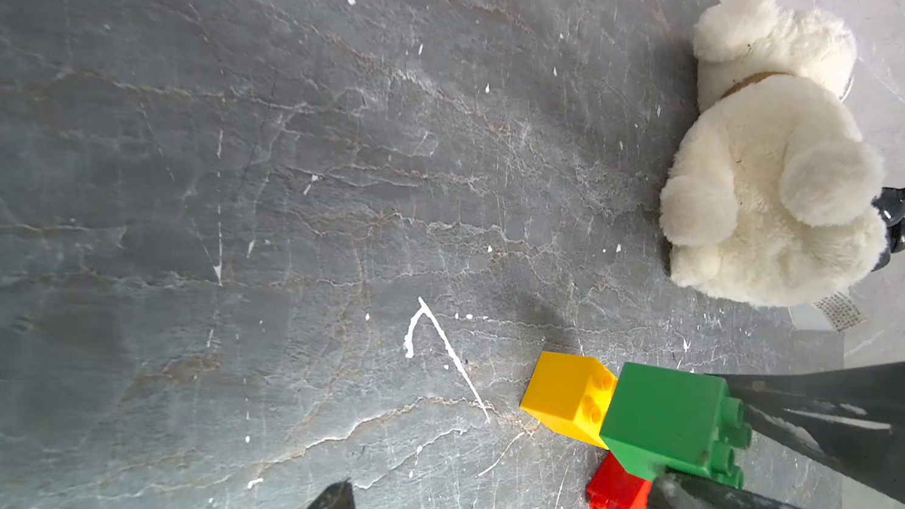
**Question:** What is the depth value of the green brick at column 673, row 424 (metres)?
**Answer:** The green brick at column 673, row 424 sits about 0.148 m away.

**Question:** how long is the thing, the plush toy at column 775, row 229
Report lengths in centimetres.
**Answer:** Roughly 21.6 cm at its longest.

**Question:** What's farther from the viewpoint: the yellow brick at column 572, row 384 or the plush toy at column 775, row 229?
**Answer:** The more distant is the plush toy.

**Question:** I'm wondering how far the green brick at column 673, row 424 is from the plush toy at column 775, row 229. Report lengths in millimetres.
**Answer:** Roughly 204 mm in a straight line.

